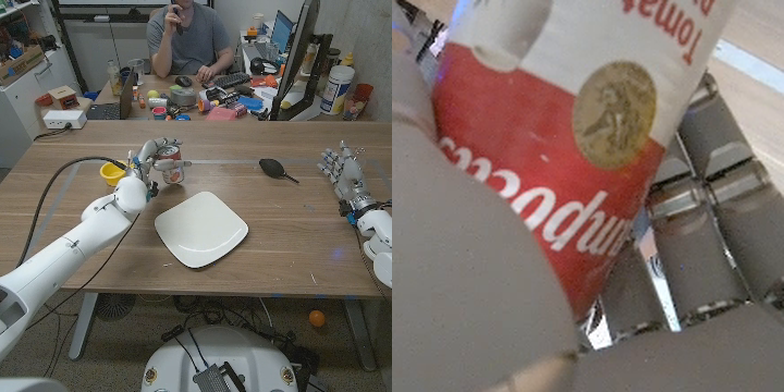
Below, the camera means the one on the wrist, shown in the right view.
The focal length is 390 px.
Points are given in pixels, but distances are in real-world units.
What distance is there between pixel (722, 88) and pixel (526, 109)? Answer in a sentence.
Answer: Pixel (526, 109) lies at a distance from pixel (722, 88) of about 20 cm.
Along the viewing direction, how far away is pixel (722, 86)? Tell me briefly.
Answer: The camera is separated from pixel (722, 86) by 26 cm.
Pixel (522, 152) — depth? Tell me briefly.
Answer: Pixel (522, 152) is at a depth of 8 cm.
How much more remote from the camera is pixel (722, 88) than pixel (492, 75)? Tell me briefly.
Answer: The range offset of pixel (722, 88) beyond pixel (492, 75) is 18 cm.
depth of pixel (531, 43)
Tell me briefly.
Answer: Pixel (531, 43) has a depth from the camera of 8 cm.
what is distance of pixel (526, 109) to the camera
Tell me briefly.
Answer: Looking through the camera, pixel (526, 109) is about 8 cm away.
